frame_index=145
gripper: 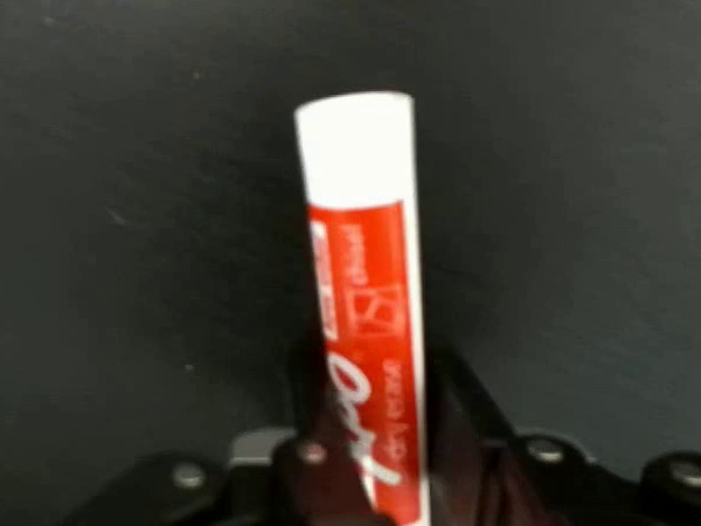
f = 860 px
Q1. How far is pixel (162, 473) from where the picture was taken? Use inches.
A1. Roughly 4.5 inches

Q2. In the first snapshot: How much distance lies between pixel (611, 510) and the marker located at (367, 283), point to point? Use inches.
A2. Roughly 2.1 inches

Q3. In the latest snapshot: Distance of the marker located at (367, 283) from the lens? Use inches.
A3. Roughly 5.7 inches

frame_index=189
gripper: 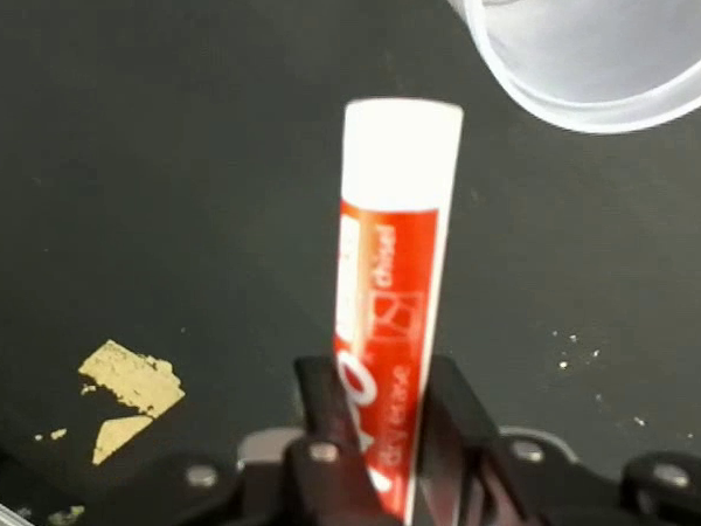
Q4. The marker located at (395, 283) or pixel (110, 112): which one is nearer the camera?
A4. The marker located at (395, 283)

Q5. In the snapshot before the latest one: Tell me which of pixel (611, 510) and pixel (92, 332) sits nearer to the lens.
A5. Pixel (611, 510)

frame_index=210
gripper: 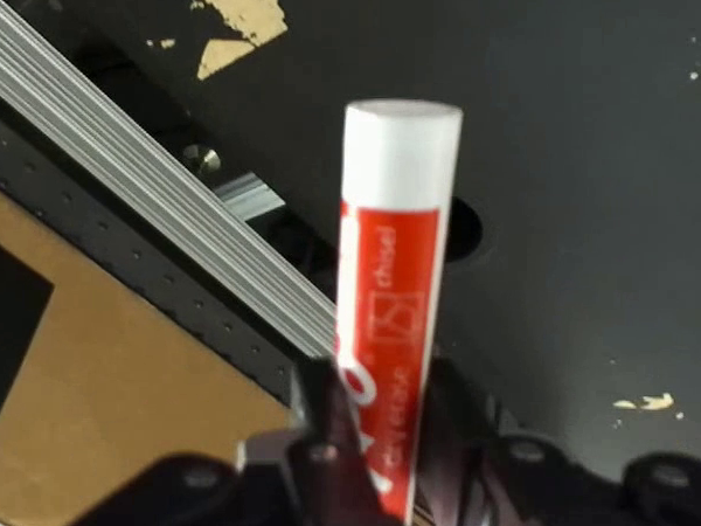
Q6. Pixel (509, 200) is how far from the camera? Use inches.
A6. Roughly 20.9 inches

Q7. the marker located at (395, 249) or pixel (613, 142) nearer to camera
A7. The marker located at (395, 249)

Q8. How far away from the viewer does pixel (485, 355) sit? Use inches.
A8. Roughly 26.1 inches

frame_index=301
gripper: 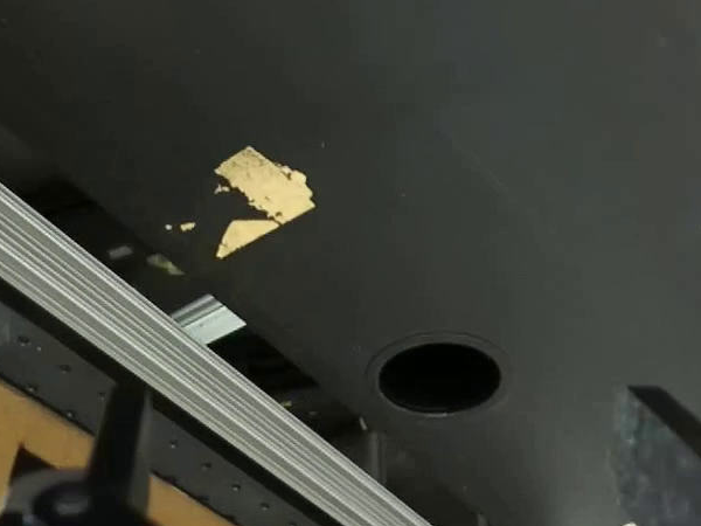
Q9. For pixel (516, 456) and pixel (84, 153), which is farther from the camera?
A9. Pixel (516, 456)

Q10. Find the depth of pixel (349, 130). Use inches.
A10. Roughly 16.3 inches

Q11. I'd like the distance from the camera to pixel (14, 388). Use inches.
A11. Roughly 16.0 inches

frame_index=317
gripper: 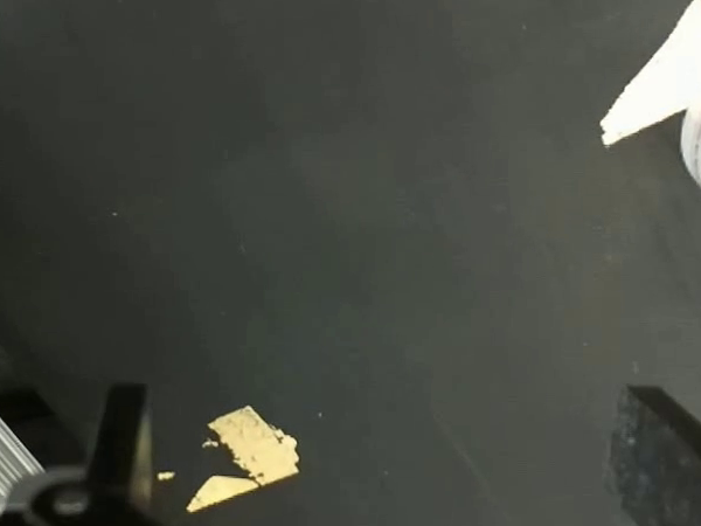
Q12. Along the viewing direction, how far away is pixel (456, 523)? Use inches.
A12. Roughly 18.9 inches

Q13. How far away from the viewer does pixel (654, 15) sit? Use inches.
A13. Roughly 13.7 inches

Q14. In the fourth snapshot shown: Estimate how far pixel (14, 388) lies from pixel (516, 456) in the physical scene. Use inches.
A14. Roughly 14.3 inches

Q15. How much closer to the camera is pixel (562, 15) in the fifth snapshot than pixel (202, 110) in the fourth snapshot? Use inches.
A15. 2.3 inches

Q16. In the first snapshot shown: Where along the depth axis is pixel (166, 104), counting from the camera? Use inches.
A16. Roughly 6.0 inches

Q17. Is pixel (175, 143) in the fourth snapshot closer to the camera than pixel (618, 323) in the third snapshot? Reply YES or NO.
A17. YES

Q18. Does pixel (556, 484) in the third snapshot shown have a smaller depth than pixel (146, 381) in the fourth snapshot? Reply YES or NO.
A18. YES

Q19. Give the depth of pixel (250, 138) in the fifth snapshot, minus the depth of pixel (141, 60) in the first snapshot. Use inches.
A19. 7.9 inches

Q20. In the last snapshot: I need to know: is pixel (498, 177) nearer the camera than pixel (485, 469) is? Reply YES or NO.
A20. YES

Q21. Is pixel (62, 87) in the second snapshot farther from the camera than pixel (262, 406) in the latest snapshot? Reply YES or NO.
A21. NO

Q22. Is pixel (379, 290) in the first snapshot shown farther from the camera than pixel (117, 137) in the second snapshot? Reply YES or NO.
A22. NO

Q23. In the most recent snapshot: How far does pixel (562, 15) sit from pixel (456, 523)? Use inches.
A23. Roughly 10.7 inches

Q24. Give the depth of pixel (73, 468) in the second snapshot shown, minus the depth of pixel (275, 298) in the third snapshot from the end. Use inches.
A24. -4.1 inches

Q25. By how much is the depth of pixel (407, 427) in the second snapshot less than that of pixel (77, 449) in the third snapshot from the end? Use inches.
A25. 10.6 inches

